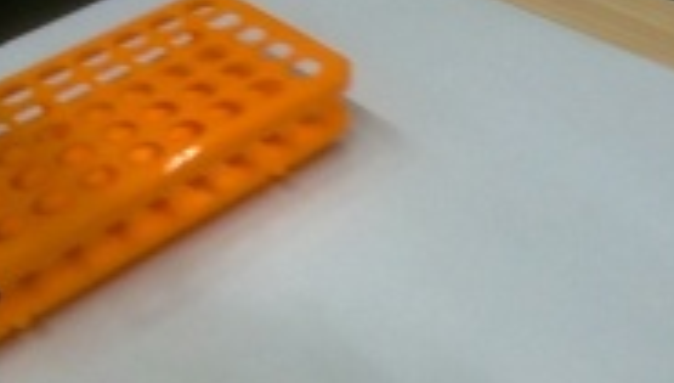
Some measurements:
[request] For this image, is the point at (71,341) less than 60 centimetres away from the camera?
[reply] yes
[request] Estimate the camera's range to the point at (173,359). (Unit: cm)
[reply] The camera is 31.4 centimetres from the point at (173,359).
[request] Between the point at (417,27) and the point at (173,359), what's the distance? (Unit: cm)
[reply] Around 27.0 centimetres, point to point.
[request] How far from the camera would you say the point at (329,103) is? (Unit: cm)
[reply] 38.9 centimetres, roughly.
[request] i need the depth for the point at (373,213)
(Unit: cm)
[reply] Around 37.3 centimetres.
